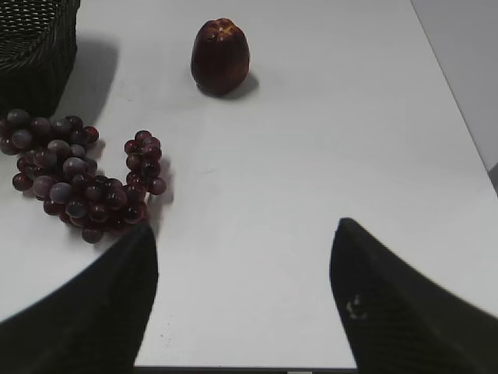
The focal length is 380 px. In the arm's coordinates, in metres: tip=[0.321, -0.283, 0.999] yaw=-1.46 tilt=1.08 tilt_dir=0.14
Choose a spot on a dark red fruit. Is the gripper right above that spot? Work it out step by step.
Dark red fruit: pixel (222, 56)
Going straight down, the gripper lands at: (259, 371)
Error right in the picture ≈ -0.026 m
Error up in the picture ≈ 0.289 m
Picture right, in the arm's axes = (cos(yaw), sin(yaw)) = (cos(-1.46), sin(-1.46)) = (0.111, -0.994)
Picture up, in the arm's axes = (-sin(yaw), cos(yaw)) = (0.994, 0.111)
Move = error right × picture right + error up × picture up = -0.026 × (0.111, -0.994) + 0.289 × (0.994, 0.111) = (0.284, 0.058) m
Goal = tip + move = (0.321, -0.283) + (0.284, 0.058) = (0.605, -0.225) m
Length of the move = √(0.284² + 0.058²) = 0.290 m
Lined up (within 0.02 m)? 0.290 ≥ 0.02, so no
